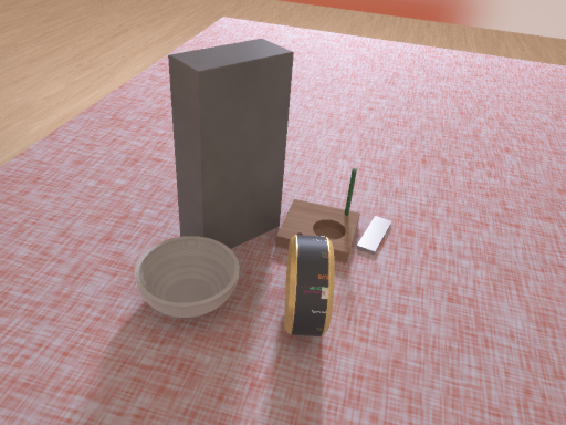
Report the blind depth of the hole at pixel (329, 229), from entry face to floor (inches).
0.4
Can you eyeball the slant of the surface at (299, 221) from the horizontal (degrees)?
0
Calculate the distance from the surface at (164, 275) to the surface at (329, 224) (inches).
7.6
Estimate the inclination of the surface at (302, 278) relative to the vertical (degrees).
50
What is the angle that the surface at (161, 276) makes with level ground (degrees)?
47
